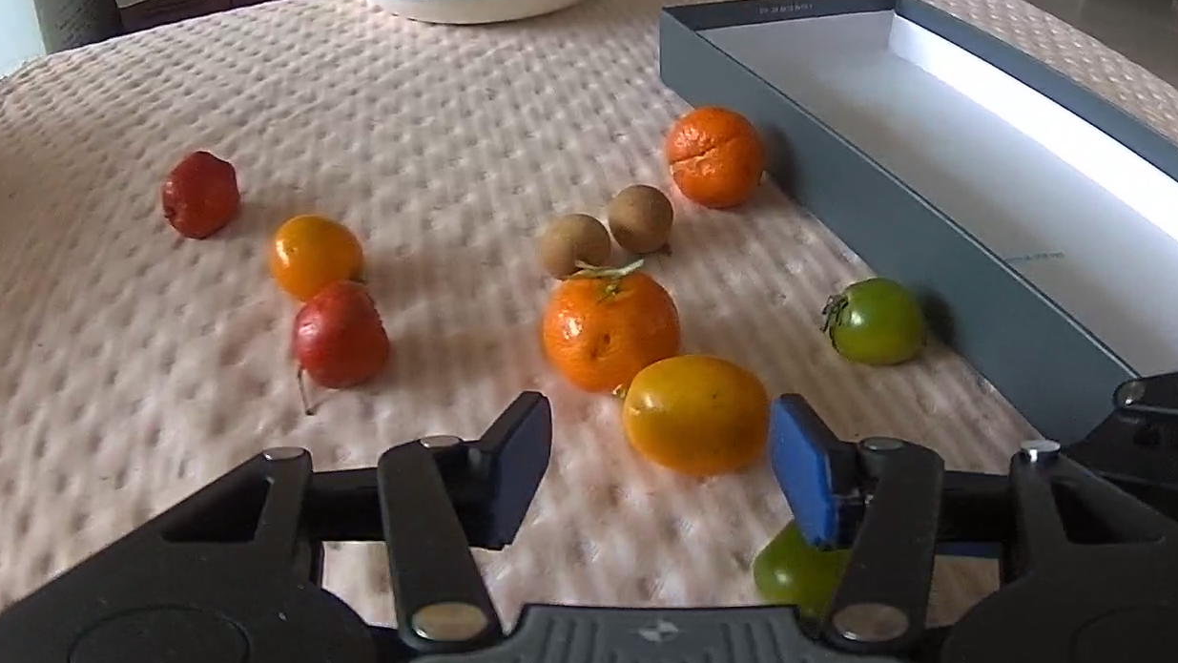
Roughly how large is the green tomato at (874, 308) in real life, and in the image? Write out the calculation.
Physical span: about 2.8 cm
Endpoints: (874, 278), (874, 364)
Span in pixels = 364 - 278 = 86 px
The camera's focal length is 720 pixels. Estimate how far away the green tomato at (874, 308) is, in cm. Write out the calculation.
Distance from the camera = focal length * physical span / span in pixels = 720 * 2.8 / 86 = 23.4 cm
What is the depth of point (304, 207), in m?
0.28
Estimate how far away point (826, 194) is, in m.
0.27
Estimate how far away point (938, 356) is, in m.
0.23
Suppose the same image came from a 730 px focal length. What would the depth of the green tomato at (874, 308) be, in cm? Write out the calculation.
Distance from the camera = focal length * physical span / span in pixels = 730 * 2.8 / 86 = 23.8 cm
